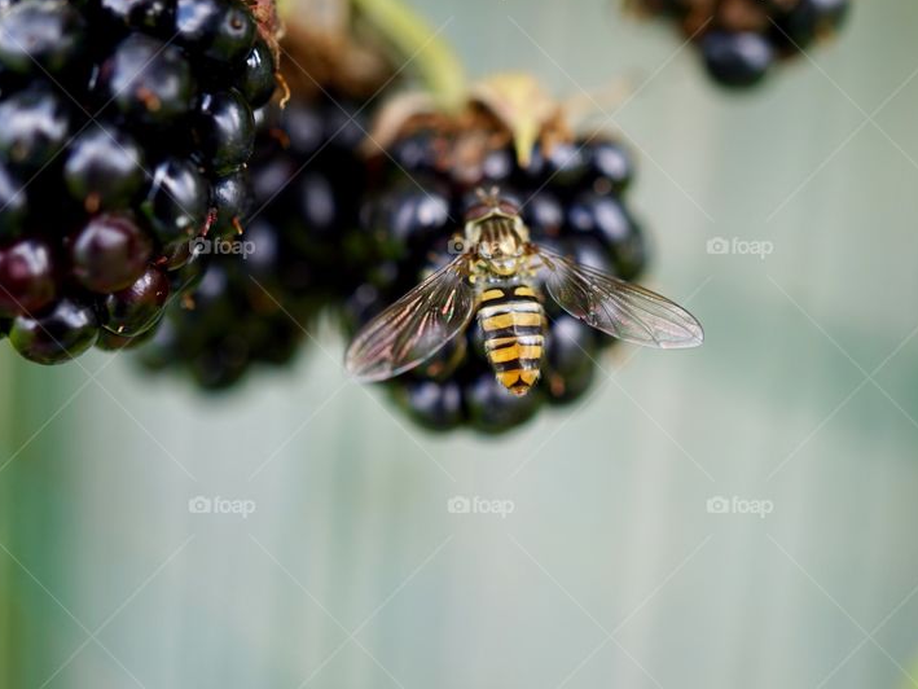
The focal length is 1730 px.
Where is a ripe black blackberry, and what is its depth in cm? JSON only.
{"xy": [77, 137], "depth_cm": 7.8}
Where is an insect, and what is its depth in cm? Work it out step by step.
Position in the image: (510, 304)
Opposite edges: (358, 333), (692, 315)
Size in the image = √((692 − 358)² + (333 − 315)²) = 334 px
True size ≈ 1.9 cm
Depth = focal length × true size / size in the image = 1730 × 1.9 / 334 = 9.8 cm
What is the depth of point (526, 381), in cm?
9.5
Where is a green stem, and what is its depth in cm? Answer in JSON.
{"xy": [405, 29], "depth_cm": 10.6}
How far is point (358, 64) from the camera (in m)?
0.11
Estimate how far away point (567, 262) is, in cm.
9.9
